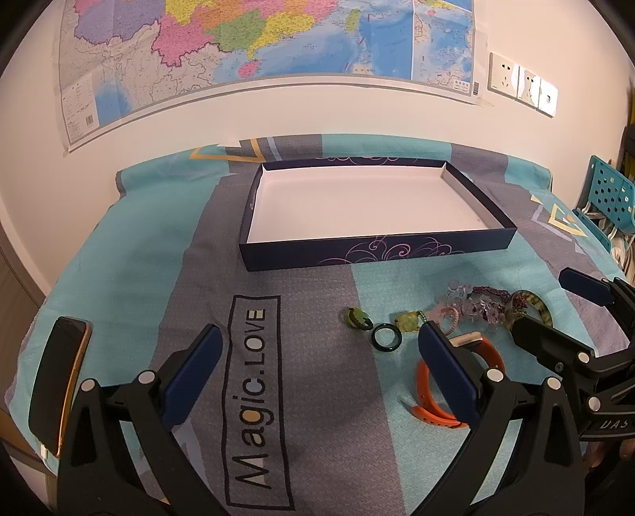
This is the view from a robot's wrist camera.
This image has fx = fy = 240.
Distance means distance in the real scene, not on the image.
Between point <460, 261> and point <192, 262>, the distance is 27.2 centimeters.
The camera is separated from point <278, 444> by 11.0 centimeters.
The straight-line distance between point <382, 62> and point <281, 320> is 41.7 centimeters.
